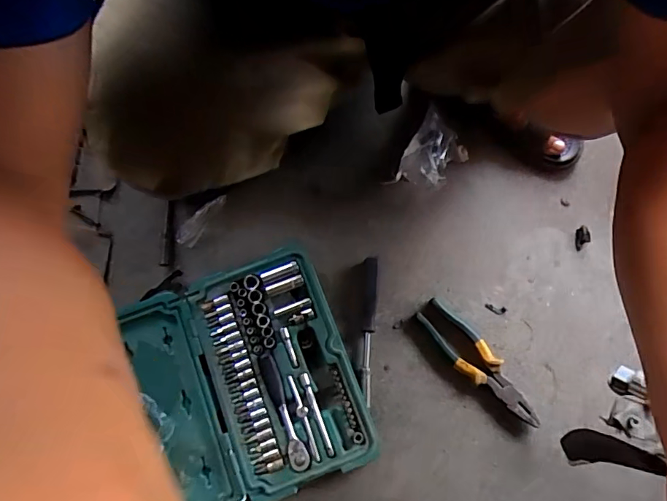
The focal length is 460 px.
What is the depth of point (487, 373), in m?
0.584
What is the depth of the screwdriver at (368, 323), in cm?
61.3
